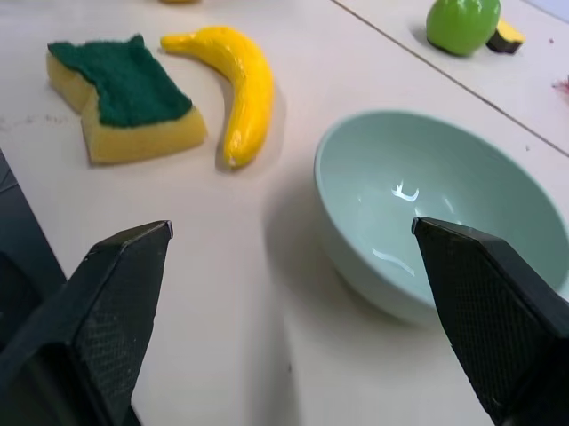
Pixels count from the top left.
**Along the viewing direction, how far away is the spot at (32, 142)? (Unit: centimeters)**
21.7

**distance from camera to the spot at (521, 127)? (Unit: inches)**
13.0

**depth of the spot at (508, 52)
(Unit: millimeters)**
431

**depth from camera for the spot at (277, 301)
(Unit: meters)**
0.180

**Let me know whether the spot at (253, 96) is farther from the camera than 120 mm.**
yes

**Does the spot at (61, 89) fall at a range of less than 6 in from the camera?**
no

